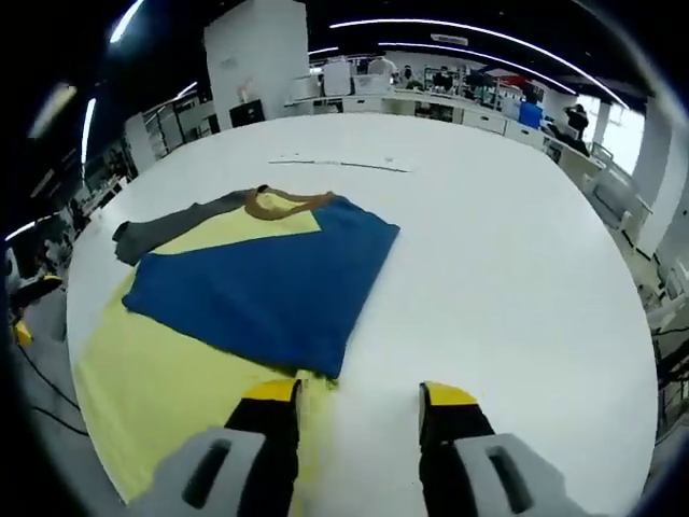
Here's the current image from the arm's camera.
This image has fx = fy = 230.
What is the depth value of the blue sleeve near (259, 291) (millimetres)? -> 184 millimetres.
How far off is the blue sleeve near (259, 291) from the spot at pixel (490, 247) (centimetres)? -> 23.3 centimetres.
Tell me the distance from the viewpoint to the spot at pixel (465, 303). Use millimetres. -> 171 millimetres.
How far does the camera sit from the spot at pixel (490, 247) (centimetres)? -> 21.3 centimetres.
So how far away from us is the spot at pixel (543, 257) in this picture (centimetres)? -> 20.1 centimetres.
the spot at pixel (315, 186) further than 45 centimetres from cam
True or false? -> False.
